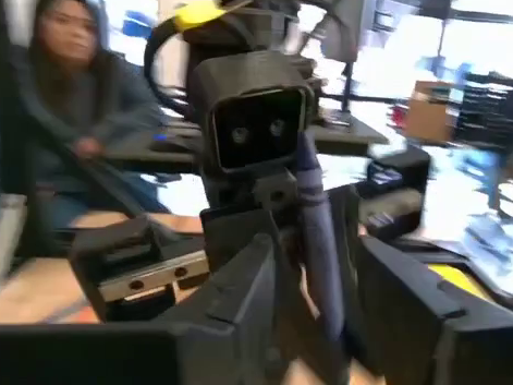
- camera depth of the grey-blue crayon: 6.1 inches
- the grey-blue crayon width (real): 0.5 inches
